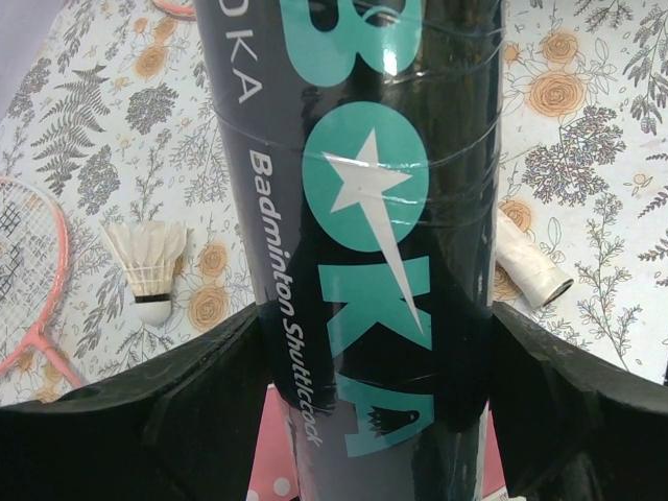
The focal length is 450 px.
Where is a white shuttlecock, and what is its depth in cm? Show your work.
Position in the image: (144, 244)
Edges: (144, 222), (144, 320)
Span in the image = 320 - 222 = 98 px
Real span ~ 8.0 cm
Depth = focal length * real span / span in the image = 450 * 8.0 / 98 = 36.7 cm
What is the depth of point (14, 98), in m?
0.519
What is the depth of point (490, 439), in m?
0.269
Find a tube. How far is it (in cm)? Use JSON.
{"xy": [357, 80], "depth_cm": 7.5}
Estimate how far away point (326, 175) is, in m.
0.082
